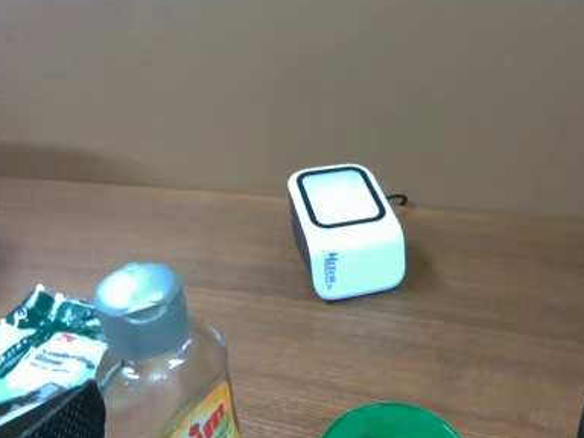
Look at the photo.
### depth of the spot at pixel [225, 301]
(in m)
Its depth is about 0.465 metres.

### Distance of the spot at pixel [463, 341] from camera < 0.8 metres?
yes

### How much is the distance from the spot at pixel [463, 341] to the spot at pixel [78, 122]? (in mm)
Roughly 634 millimetres in a straight line.

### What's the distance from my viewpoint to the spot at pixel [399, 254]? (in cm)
The depth is 44.6 centimetres.

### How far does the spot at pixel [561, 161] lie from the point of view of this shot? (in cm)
It's roughly 54.2 centimetres from the lens.

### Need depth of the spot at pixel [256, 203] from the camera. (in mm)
The depth is 675 millimetres.

